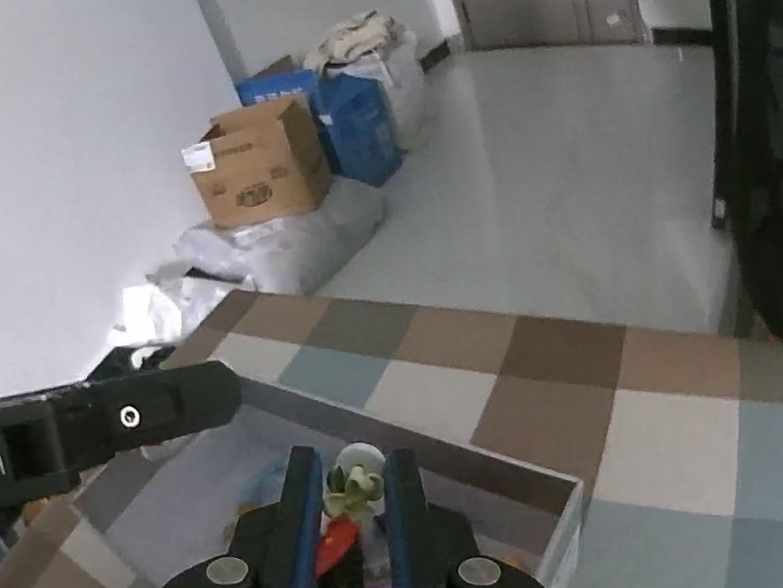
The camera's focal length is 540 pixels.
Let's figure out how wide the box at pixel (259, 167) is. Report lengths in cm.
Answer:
29.3 cm.
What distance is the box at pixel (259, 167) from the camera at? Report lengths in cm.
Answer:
110.9 cm.
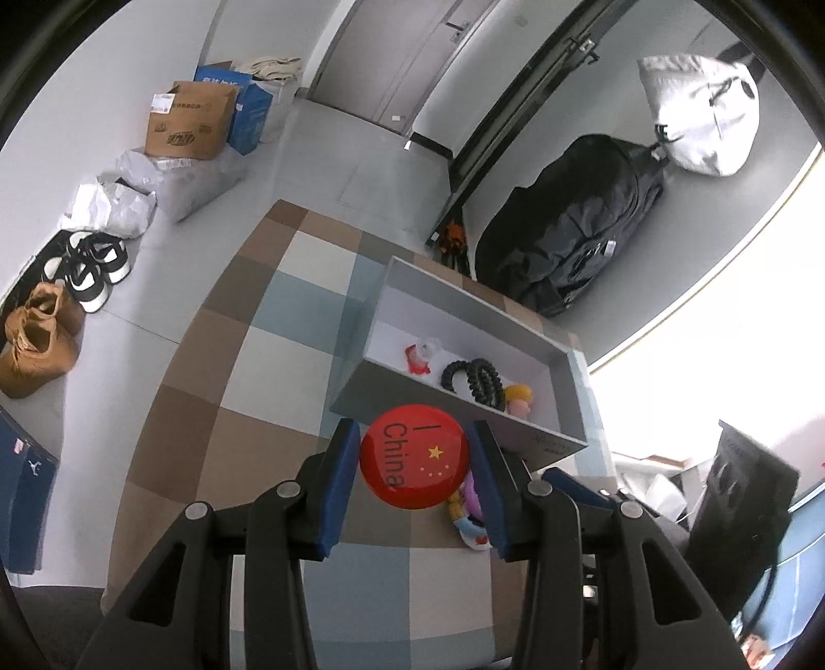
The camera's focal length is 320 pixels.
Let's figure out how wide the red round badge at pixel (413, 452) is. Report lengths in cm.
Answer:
3.7 cm.
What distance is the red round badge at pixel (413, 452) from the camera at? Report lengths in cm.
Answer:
10.4 cm.
